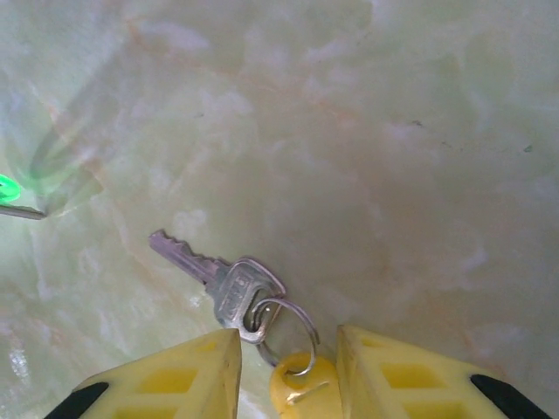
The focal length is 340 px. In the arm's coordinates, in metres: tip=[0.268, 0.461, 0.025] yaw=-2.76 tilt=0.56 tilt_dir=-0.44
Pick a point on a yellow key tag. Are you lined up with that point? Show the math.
Yellow key tag: pixel (301, 394)
Going straight down, the gripper lands at: (299, 331)
Gap right in the image ≈ 0.002 m
Gap up in the image ≈ -0.017 m
Image right, in the arm's axes = (cos(yaw), sin(yaw)) = (cos(-2.76), sin(-2.76)) = (-0.928, -0.372)
Image up, in the arm's axes = (-sin(yaw), cos(yaw)) = (0.372, -0.928)
Move = gap right * image right + gap up * image up = 0.002 * (-0.928, -0.372) + (-0.017) * (0.372, -0.928) = (-0.008, 0.015) m
Goal = tip + move = (0.268, 0.461) + (-0.008, 0.015) = (0.260, 0.476) m
Length of the move = sqrt((-0.008)^2 + 0.015^2) = 0.017 m
Lined up (within 0.02 m)? 0.017 < 0.02, so yes
